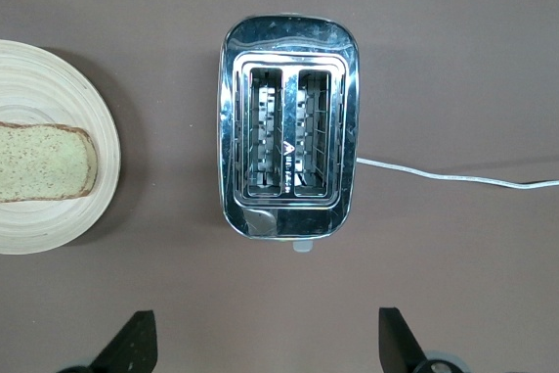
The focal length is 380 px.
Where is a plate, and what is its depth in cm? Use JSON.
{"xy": [26, 85], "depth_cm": 53.5}
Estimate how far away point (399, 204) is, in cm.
62.8
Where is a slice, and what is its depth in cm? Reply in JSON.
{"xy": [41, 162], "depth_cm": 54.8}
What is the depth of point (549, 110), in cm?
61.7
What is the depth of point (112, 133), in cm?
53.9
